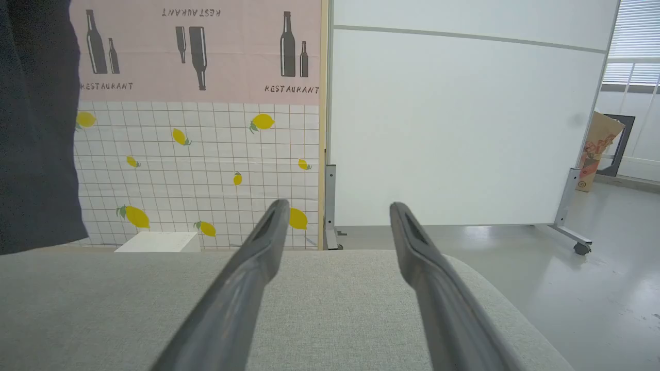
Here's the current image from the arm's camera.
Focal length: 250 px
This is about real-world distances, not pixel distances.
Prompt: Estimate the distance that separates the spot at pixel x=176, y=310 and the spot at pixel x=215, y=104.
Response: Best guess: 0.684 meters.

Prompt: Find a white box. Give the pixel, then the depth in meters.
Response: x=159, y=241, 0.884 meters

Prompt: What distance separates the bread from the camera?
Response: I can't tell, because I don't see any bread.

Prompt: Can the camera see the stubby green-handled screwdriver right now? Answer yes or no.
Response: No

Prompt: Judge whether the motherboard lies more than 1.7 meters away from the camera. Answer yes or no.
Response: I'd need a view that shows the motherboard, and this one doesn't.

Prompt: Locate the white partition panel with one point.
Response: x=463, y=129

Prompt: Quick check: how far is the spot at pixel x=405, y=17 from the spot at pixel x=356, y=294?
Response: I get 0.988 meters.

